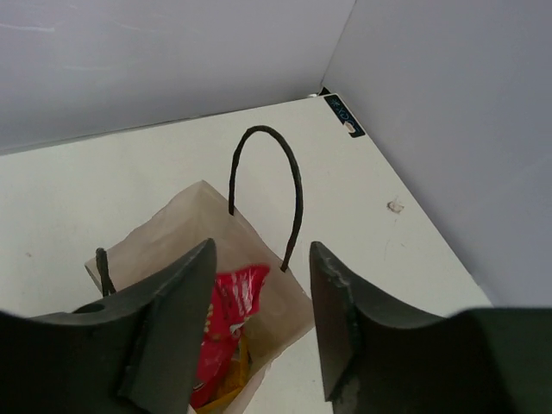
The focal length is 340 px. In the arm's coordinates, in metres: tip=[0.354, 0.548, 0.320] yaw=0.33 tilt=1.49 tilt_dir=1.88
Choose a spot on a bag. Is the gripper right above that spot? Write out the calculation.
Bag: at (169, 217)
Going straight down, the gripper lands at: (207, 366)
Offset right in the image ≈ -0.052 m
Offset up in the image ≈ 0.065 m
Image right, in the arm's axes = (cos(yaw), sin(yaw)) = (cos(0.33), sin(0.33)) = (0.946, 0.324)
Image up, in the arm's axes = (-sin(yaw), cos(yaw)) = (-0.324, 0.946)
Move = offset right × image right + offset up × image up = -0.052 × (0.946, 0.324) + 0.065 × (-0.324, 0.946) = (-0.070, 0.045) m
New position = tip + move = (0.354, 0.548) + (-0.070, 0.045) = (0.284, 0.593) m
Length of the move = √((-0.070)² + 0.045²) = 0.083 m
Lined up (within 0.02 m)? 0.083 ≥ 0.02, so no
